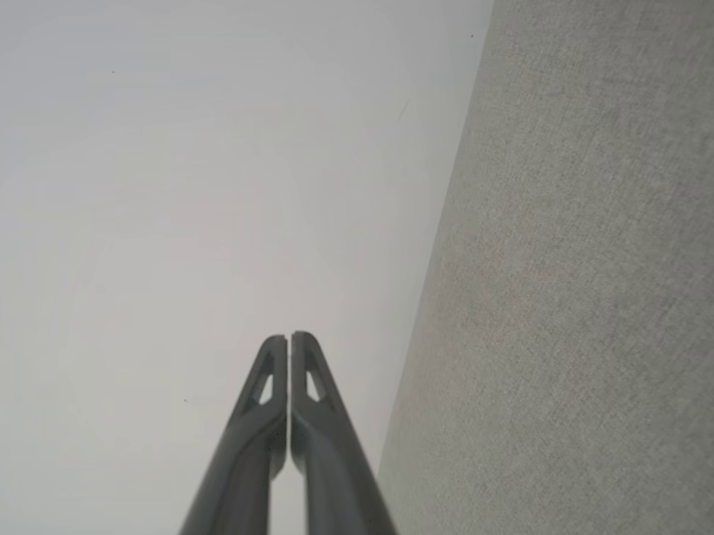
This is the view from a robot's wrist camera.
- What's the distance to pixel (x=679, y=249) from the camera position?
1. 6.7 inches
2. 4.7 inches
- 1.
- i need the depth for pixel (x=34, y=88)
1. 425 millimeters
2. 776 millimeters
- 1.
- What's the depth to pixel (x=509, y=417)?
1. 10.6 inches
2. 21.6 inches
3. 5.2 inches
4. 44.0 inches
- 1.
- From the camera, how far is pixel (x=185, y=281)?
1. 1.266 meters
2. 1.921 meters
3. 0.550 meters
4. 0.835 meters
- 3.
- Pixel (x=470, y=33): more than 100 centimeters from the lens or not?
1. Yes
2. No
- 2.
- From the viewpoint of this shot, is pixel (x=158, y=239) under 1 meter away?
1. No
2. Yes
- 2.
